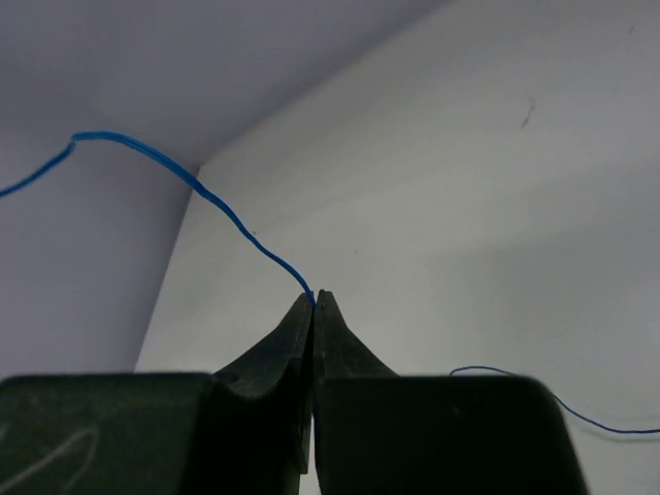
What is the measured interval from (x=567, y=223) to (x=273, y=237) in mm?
338

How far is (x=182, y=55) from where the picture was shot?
579 mm

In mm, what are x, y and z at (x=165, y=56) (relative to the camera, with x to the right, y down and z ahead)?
(-242, -282, 586)

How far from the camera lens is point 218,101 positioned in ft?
2.159

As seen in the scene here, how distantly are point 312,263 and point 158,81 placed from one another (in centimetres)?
43.3

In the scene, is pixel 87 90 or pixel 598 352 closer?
pixel 598 352

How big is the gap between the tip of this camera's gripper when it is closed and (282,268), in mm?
322

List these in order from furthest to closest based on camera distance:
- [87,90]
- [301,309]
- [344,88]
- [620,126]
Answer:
[87,90] > [344,88] > [620,126] > [301,309]

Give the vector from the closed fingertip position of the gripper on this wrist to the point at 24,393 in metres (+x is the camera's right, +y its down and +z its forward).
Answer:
(-0.020, -0.008, -0.116)

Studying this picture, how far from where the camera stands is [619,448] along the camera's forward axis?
193 millimetres

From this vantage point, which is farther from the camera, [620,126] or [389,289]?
[389,289]

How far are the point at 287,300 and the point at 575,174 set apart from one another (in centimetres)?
29.0

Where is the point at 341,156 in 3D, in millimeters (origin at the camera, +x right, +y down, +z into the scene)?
(11, -108, 468)

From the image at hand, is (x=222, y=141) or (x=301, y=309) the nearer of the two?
(x=301, y=309)

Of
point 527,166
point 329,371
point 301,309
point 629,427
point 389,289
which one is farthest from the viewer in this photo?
point 389,289

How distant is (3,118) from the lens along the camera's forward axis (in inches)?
26.52

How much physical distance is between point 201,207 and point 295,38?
1.138 ft

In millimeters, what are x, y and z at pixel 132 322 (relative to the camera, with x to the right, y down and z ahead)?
(-374, 134, 758)

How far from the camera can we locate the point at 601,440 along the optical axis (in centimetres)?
19.9

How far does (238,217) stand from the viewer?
60.6 cm

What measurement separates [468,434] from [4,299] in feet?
2.644

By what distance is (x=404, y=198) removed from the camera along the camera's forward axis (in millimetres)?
367

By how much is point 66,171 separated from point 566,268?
79.9cm

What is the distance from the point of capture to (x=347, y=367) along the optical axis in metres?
0.082

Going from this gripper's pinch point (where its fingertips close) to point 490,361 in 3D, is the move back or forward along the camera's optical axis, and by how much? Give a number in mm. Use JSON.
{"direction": "forward", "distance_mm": 105}

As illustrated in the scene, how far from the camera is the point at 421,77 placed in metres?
0.417

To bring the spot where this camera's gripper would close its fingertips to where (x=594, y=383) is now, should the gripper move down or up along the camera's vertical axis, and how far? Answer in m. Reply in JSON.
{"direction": "down", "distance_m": 0.050}
